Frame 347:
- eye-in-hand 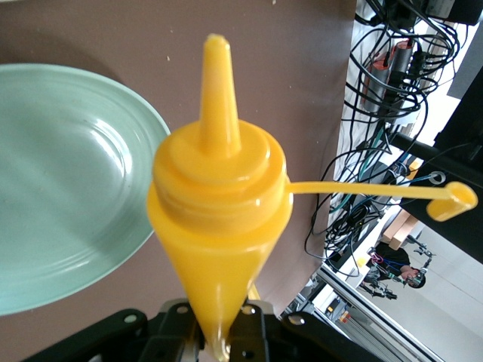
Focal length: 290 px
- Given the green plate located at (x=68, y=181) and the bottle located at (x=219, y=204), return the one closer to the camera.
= bottle
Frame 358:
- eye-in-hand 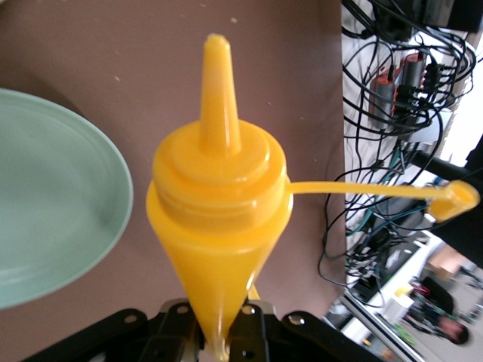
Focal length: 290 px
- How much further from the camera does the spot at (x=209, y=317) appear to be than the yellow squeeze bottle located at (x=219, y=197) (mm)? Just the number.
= 25
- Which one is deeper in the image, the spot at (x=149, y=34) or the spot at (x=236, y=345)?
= spot at (x=149, y=34)
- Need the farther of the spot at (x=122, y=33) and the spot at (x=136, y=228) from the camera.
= spot at (x=136, y=228)
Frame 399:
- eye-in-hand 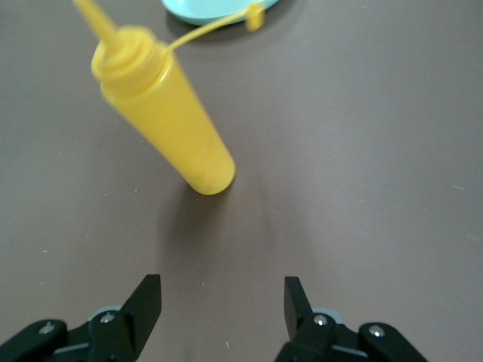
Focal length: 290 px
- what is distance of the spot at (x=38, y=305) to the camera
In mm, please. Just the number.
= 268
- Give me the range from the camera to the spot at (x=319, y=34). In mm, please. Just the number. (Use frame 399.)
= 334
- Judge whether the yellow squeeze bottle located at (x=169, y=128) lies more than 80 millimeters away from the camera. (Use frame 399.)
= yes
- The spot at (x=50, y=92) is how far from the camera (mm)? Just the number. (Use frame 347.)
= 183
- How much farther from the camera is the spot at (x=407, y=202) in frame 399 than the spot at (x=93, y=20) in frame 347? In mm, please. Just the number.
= 42
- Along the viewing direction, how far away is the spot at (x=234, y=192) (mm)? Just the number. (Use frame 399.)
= 270
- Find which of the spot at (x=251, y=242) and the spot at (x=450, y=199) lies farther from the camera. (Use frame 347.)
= spot at (x=450, y=199)
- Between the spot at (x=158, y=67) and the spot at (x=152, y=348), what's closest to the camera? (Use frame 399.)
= spot at (x=158, y=67)
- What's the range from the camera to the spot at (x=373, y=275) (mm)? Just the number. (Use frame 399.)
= 213
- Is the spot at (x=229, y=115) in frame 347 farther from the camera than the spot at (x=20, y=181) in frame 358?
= no
